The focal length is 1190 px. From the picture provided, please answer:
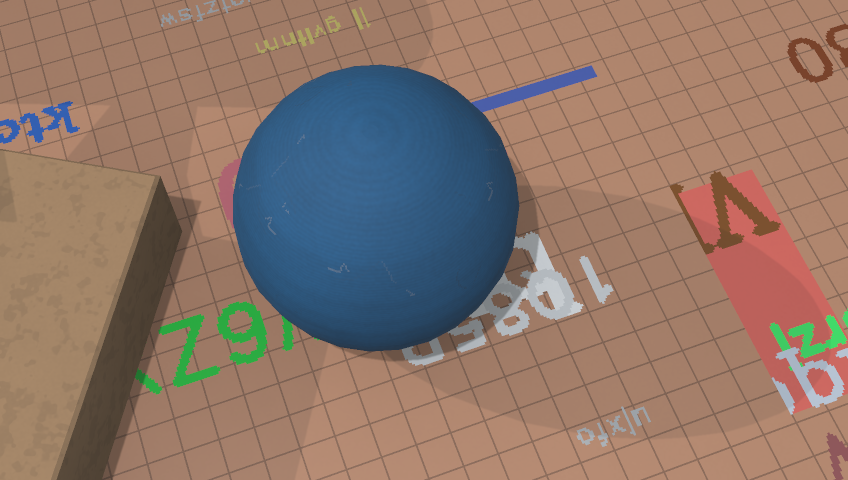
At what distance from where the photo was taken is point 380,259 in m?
0.225

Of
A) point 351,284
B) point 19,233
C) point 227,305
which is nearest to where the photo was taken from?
point 351,284

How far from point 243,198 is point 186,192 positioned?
57 mm

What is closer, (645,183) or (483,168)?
(483,168)

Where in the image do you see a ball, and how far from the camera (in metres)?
(375, 208), 0.223 metres

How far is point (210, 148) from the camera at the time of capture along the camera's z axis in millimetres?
296

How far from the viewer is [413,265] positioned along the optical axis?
226 mm

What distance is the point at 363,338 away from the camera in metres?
0.239

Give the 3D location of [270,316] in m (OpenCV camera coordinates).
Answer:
(-0.036, 0.018, 0.275)

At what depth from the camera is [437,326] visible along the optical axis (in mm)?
241

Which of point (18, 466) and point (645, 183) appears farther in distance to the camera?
point (645, 183)

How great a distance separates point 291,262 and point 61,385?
0.054 metres

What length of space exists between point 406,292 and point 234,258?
0.067m

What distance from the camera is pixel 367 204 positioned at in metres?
0.223

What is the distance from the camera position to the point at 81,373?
0.239 meters

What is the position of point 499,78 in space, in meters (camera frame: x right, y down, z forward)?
(0.019, -0.042, 0.305)

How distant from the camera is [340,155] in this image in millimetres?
225

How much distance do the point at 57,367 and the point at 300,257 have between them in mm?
56
